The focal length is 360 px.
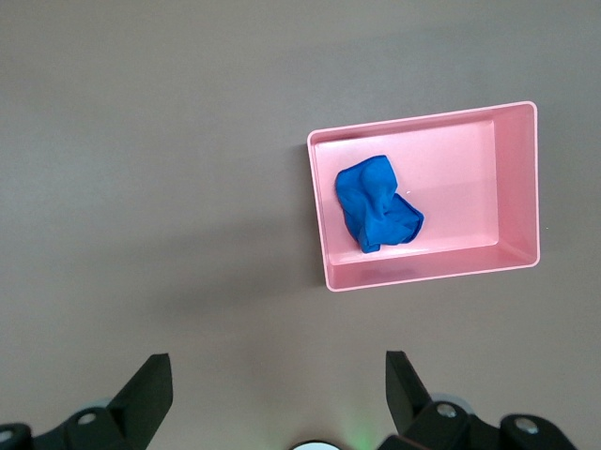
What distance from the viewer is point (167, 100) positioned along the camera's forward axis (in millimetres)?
594

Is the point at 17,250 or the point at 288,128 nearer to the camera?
the point at 288,128

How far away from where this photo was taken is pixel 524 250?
0.563 meters

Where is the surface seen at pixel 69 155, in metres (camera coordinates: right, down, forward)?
(-0.399, -0.122, 0.615)

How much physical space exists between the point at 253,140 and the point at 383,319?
0.390 meters

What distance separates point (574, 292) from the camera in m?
0.638

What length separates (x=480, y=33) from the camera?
563mm

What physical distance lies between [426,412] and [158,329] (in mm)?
657

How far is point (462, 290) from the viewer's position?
0.643 m

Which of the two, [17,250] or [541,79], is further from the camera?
[17,250]

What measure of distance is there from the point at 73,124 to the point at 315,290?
50.0 centimetres

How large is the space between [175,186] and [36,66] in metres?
0.294

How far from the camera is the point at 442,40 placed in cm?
56.7

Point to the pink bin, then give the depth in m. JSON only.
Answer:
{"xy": [470, 158], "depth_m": 0.603}

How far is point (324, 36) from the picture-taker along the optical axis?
57.0 cm

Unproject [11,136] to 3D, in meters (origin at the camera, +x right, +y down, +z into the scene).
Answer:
(-0.495, -0.153, 0.611)

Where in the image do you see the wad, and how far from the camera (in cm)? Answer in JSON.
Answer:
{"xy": [376, 202], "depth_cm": 55.8}

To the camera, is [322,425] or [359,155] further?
[322,425]

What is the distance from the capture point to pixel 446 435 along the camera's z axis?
3.69 inches
